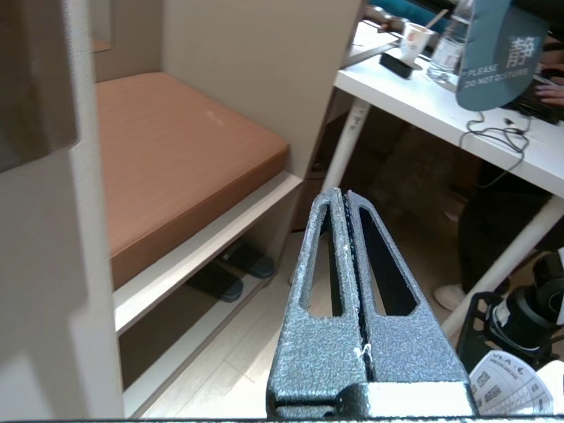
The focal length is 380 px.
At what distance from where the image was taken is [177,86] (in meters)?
1.010

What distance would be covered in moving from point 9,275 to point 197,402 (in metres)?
0.800

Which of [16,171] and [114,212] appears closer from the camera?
[16,171]

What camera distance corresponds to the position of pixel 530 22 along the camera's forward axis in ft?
1.068

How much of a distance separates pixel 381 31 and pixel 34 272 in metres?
1.083

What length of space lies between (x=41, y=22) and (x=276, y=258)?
1.053 meters

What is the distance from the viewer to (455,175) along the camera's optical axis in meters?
1.520

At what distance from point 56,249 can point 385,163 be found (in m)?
1.503

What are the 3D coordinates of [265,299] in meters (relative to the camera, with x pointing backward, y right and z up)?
(-1.206, -0.048, -0.277)

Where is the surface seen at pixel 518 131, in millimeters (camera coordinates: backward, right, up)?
(-788, 509, 172)

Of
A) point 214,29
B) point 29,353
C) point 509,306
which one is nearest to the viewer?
point 29,353

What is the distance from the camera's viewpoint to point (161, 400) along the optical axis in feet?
3.000

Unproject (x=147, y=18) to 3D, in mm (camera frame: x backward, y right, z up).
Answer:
(-952, -323, 468)

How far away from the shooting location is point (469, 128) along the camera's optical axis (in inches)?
28.96

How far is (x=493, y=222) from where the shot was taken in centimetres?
120.5

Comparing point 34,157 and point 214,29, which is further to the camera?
point 214,29

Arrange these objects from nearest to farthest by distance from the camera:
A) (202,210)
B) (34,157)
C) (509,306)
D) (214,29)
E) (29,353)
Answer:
(34,157) < (29,353) < (509,306) < (202,210) < (214,29)

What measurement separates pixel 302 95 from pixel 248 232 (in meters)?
0.479

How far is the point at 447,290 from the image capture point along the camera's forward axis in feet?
4.384

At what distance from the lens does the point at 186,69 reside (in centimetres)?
102.5

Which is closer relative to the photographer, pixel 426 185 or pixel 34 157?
pixel 34 157

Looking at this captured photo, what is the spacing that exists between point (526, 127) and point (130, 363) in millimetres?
1047

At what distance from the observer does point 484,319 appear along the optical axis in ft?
2.059
